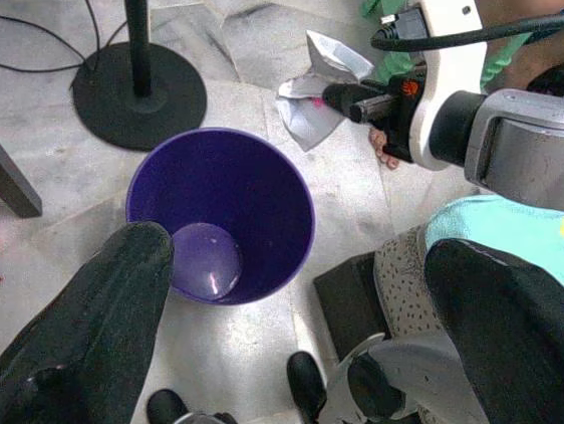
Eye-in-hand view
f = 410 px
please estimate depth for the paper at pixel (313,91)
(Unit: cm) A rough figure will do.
35 centimetres.
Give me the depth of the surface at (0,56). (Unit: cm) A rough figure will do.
87 centimetres.
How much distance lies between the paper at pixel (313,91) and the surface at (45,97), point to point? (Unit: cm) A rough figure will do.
76 centimetres.
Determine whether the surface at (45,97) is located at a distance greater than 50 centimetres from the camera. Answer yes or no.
Yes.
